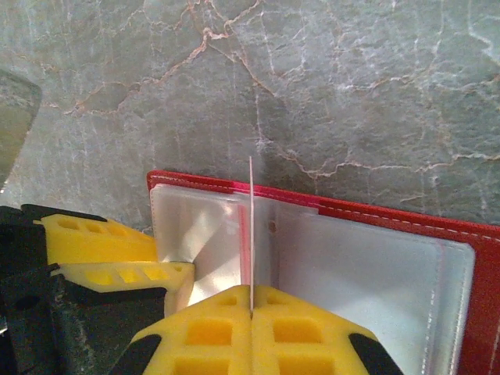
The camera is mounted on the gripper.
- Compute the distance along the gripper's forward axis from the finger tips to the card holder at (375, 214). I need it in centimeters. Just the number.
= 1.8
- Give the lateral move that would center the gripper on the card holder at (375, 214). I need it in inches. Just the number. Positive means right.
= 1.6
